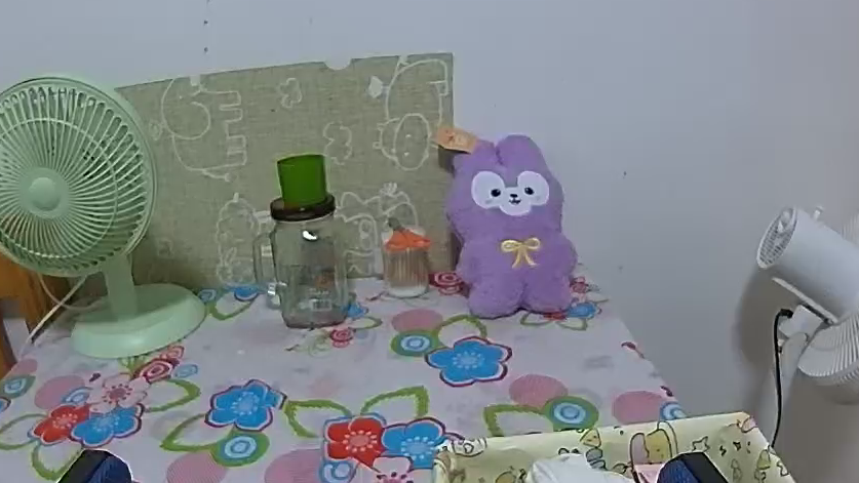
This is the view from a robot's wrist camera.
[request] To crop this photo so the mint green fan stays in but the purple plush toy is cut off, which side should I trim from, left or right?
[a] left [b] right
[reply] [b] right
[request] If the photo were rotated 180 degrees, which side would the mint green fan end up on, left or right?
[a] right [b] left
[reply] [a] right
